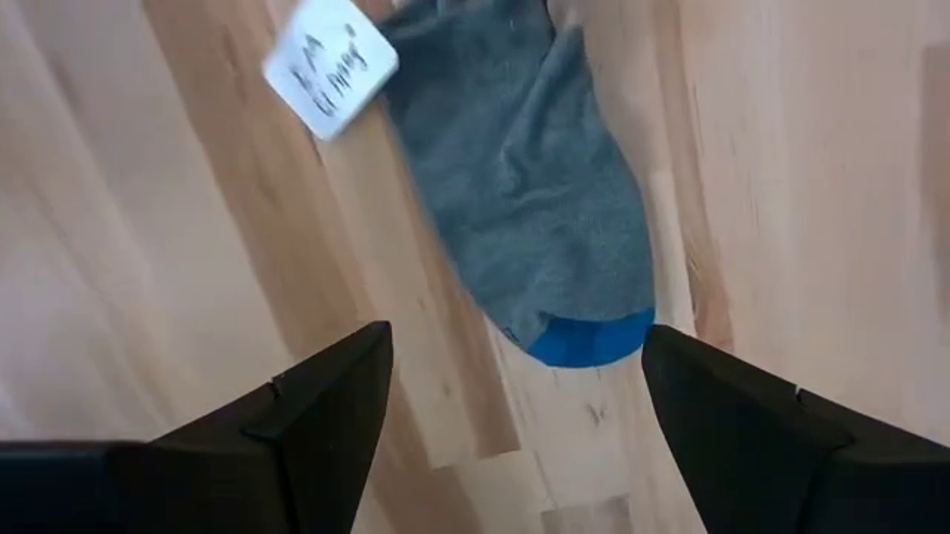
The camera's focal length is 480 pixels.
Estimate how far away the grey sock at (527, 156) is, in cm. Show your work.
Physical size ≈ 7.6 cm
Edges: (420, 196), (605, 129)
Size in pixels = √((605 − 420)² + (196 − 129)²) = 197 px
Depth = focal length × physical size ÷ size in pixels = 480 × 7.6 ÷ 197 = 18.5 cm
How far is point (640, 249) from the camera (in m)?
0.201
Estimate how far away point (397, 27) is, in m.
0.172
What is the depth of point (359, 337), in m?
0.097
